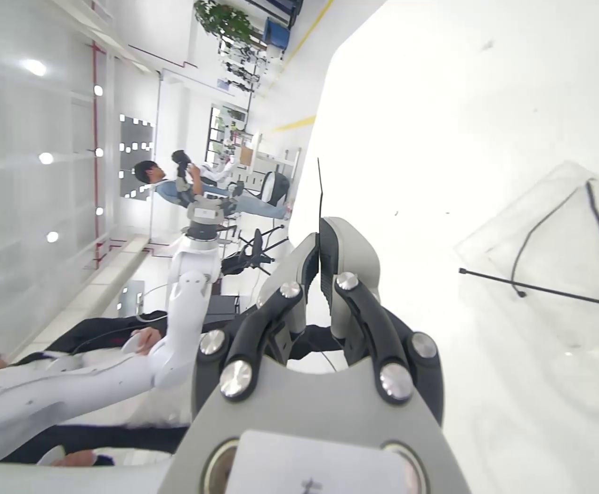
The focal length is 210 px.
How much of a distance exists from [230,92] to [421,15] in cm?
704.5

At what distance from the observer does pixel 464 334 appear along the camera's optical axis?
196mm

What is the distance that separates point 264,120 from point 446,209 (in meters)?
6.24

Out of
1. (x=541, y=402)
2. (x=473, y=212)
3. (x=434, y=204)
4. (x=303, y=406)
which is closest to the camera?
(x=303, y=406)

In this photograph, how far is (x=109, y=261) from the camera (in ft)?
18.98

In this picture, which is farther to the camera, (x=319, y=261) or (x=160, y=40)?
(x=160, y=40)

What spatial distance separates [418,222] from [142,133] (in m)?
7.54

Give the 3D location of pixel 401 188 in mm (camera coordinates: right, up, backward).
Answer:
(149, 86, -284)

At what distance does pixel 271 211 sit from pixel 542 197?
114.82 inches

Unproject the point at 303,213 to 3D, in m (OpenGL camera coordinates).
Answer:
(0.017, 0.103, -0.627)

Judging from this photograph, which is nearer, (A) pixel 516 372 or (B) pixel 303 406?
(B) pixel 303 406

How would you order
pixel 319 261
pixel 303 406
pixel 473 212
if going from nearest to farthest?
pixel 303 406, pixel 319 261, pixel 473 212

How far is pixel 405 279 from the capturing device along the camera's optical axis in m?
0.27

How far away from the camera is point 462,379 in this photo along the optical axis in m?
0.20

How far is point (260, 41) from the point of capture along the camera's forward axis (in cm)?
436.5

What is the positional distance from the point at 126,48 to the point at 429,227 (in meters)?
7.62

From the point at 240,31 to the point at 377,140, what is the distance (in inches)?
233.59

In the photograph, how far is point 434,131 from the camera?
241mm

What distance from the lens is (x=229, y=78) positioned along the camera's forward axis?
5.55 metres

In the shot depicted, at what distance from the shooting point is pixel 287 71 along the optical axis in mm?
4166

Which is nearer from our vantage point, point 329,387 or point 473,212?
point 329,387

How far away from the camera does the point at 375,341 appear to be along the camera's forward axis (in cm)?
6.7

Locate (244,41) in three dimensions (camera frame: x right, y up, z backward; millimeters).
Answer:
(-1193, 4507, -4361)
